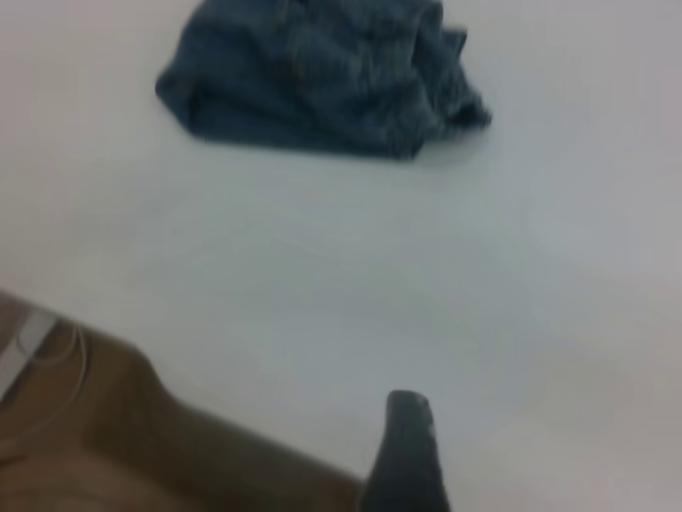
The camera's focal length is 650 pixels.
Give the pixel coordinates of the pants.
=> (x=320, y=76)
